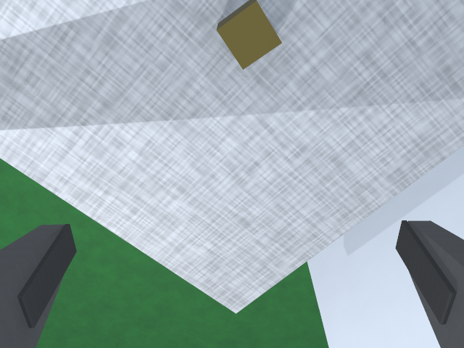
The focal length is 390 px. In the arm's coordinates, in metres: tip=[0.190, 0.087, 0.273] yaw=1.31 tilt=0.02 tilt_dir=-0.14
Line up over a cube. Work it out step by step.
Cube: pixel (248, 33)
Going straight down, the gripper lands at: (232, 45)
Offset right in the picture ≈ 0.014 m
Offset up in the picture ≈ 0.009 m
Picture right, in the arm's axes = (cos(yaw), sin(yaw)) = (cos(1.31), sin(1.31)) = (0.258, 0.966)
Picture up, in the arm's axes = (-sin(yaw), cos(yaw)) = (-0.966, 0.258)
Move = offset right × picture right + offset up × picture up = 0.014 × (0.258, 0.966) + 0.009 × (-0.966, 0.258) = (-0.005, 0.016) m
New position = tip + move = (0.190, 0.087) + (-0.005, 0.016) = (0.185, 0.103) m
Length of the move = √((-0.005)² + 0.016²) = 0.017 m
Lined up before moving (within 0.02 m)? 0.017 < 0.02, so yes
